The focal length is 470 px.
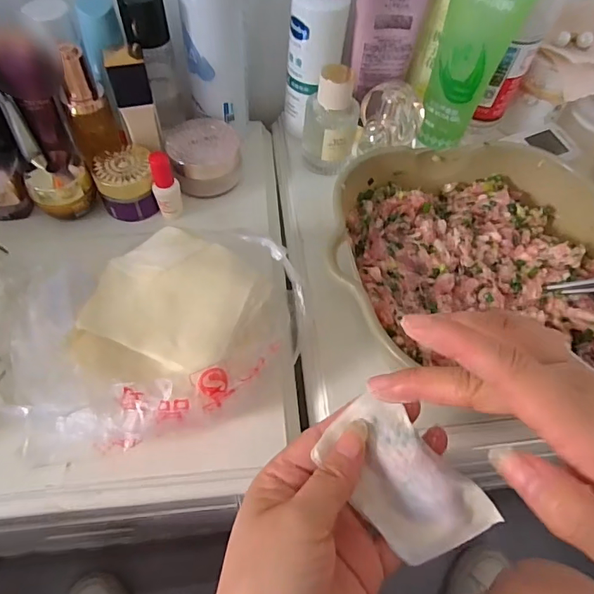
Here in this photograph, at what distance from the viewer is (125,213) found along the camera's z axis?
0.426m

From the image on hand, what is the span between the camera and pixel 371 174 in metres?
0.399

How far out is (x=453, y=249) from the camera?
374 millimetres

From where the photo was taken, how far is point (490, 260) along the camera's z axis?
37.4cm

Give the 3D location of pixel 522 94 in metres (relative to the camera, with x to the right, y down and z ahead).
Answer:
(0.245, -0.220, 0.494)

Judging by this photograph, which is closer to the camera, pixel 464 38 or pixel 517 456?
pixel 517 456

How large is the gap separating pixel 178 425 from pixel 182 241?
12.9 centimetres

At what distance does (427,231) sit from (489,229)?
0.053 metres

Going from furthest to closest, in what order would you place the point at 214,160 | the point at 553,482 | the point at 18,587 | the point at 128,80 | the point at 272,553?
1. the point at 18,587
2. the point at 214,160
3. the point at 128,80
4. the point at 272,553
5. the point at 553,482

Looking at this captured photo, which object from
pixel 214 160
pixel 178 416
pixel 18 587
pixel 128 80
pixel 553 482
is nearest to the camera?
pixel 553 482

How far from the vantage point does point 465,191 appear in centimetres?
41.9

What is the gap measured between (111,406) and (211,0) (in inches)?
12.84

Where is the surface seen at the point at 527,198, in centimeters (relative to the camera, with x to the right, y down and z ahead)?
(21.1, -9.1, 42.3)

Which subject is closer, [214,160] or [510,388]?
[510,388]

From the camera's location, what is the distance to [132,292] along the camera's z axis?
325mm

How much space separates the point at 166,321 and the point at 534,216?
0.317 metres

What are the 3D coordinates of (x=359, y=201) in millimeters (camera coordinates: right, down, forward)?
(54, -83, 400)

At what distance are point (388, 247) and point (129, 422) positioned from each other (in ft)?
0.739

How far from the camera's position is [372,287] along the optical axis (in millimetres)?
347

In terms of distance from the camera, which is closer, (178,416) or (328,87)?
(178,416)

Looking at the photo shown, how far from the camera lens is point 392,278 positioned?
0.354 m

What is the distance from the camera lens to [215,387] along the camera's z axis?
1.011 feet

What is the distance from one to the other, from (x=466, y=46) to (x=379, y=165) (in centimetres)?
13.1
